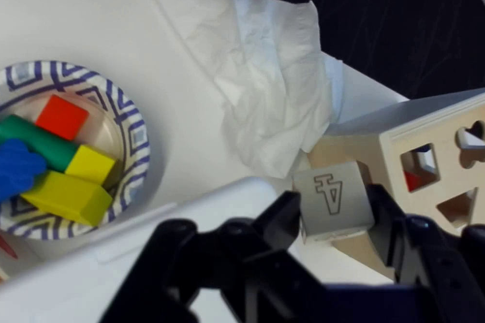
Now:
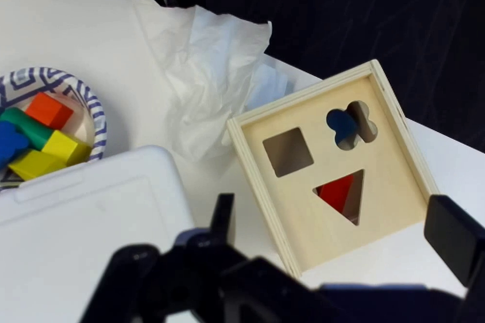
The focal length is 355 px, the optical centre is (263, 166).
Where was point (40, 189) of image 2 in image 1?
[130, 241]
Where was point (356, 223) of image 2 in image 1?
hidden
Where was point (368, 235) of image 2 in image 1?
hidden
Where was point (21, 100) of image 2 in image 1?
[15, 102]
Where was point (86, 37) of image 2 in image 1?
[96, 15]
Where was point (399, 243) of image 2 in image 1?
hidden
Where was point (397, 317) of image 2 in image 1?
on the gripper
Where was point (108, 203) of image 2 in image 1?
hidden
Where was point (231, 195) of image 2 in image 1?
on the gripper
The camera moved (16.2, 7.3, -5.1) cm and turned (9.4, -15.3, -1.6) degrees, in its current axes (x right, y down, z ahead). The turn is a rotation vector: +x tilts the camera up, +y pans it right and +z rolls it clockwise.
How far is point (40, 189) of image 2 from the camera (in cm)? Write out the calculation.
Same point in image 1: (130, 241)
Lens distortion: small
With the camera's turn undone = (130, 241) rotated by (-9.4, 15.3, 1.6) degrees = (224, 296)
Parallax in x = 224 - 40 = 184 px
Pixels from centre = 224 - 263 = -39 px
Depth = (focal length * move right - pixels from centre * move ahead) / parallax = (355 * 16.2 - (-39) * (-5.1)) / 184 = (5751 - 198.9) / 184 = 5552.1 / 184 = 30.2 cm
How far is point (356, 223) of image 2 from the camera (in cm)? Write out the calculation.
Same point in image 1: hidden, so can't triangulate
Depth ~ 29.4 cm
